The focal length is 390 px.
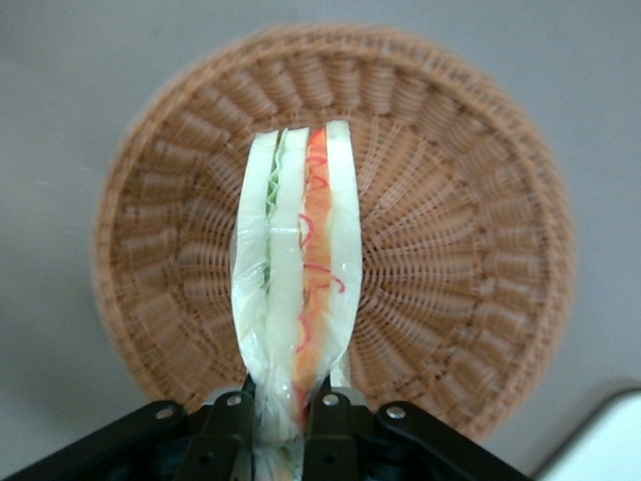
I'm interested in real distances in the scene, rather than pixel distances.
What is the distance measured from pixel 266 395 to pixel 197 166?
0.179m

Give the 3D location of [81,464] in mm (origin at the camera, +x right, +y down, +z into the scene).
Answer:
(-56, 51, 90)

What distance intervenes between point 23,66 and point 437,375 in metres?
0.367

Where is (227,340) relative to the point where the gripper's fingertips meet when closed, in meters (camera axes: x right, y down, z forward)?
(-0.060, 0.019, 0.131)

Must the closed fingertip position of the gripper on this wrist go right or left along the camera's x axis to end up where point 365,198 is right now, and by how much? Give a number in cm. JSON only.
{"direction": "right", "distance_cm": 4.1}

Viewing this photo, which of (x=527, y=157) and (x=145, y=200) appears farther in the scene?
(x=145, y=200)

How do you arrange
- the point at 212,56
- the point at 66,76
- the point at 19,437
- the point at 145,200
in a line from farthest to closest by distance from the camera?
the point at 19,437
the point at 66,76
the point at 145,200
the point at 212,56

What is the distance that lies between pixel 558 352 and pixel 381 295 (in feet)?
0.486

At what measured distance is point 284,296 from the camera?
140 mm

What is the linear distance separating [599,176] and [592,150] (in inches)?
0.75

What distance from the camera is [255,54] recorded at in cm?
21.1

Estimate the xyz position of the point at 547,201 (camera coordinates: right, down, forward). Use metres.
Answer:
(0.126, -0.025, 0.217)

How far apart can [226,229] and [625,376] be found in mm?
324

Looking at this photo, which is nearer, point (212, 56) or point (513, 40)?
point (212, 56)

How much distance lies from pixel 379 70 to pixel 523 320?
6.94 inches

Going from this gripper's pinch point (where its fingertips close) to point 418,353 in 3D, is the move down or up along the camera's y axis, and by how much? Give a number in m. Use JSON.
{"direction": "down", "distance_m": 0.028}

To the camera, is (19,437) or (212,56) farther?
(19,437)

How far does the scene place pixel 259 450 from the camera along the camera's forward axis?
0.126 m

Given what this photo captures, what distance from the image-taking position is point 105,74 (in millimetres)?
271

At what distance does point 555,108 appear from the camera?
26.1 cm

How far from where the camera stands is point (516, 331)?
9.78 inches

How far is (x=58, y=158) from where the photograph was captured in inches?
11.23

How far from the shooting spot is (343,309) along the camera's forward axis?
0.139 meters

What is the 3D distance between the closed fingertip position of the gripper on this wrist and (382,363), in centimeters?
14.7

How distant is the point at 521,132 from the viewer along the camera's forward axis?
8.24 inches

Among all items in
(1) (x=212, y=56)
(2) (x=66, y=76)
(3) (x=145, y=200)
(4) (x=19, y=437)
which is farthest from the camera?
(4) (x=19, y=437)

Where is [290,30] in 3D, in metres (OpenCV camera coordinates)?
(-0.017, -0.115, 0.206)
